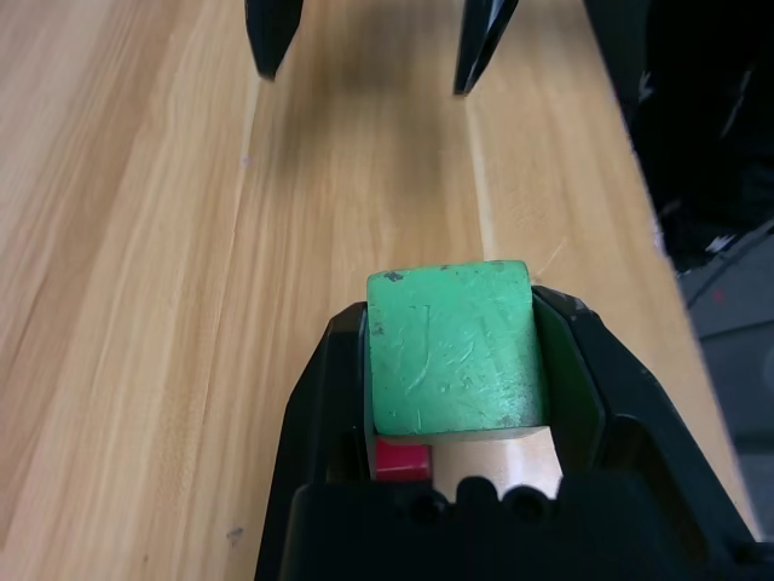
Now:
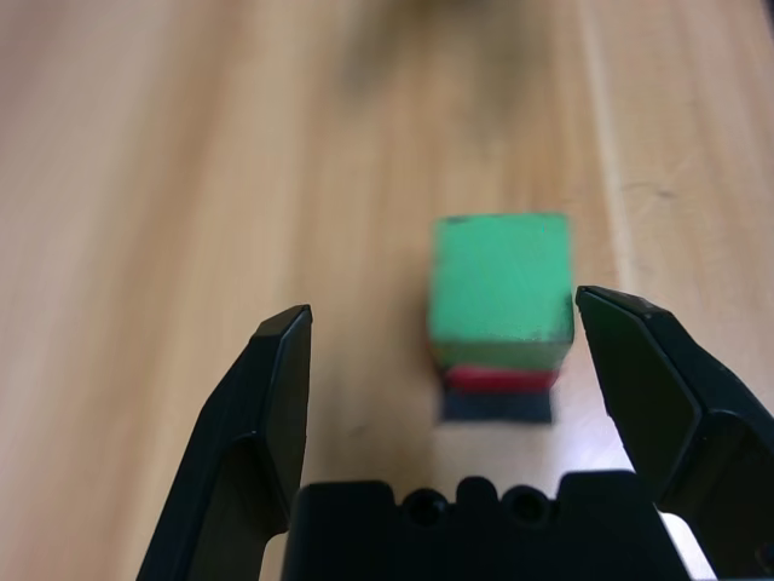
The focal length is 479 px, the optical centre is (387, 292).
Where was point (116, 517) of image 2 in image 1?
out of view
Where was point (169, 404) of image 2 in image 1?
[36, 508]
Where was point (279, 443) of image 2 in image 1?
on the gripper
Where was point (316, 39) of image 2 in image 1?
[219, 124]
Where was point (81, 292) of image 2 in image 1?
out of view
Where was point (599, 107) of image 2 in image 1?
[481, 196]
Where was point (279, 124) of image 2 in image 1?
[178, 206]
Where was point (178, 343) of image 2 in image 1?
[53, 437]
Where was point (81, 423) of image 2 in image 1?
out of view
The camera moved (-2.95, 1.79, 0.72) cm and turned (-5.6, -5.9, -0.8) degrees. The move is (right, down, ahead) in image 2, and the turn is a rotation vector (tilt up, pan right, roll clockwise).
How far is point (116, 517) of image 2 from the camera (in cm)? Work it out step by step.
Same point in image 1: out of view, so can't triangulate
Depth by eye: about 20.1 cm
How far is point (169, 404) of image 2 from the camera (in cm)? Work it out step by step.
Same point in image 1: (36, 508)
Lens distortion: small
Corrected for the turn = (36, 508) rotated by (5.6, 5.9, 0.8) degrees = (115, 438)
Parallax in x = 115 - 169 = -54 px
Pixels from centre = 115 - 387 = -272 px
Depth = (focal length * move right - pixels from centre * move ahead) / parallax = (479 * (-2.95) - (-272) * 0.72) / (-54) = (-1413.05 - (-195.84)) / (-54) = -1217.21 / (-54) = 22.5 cm
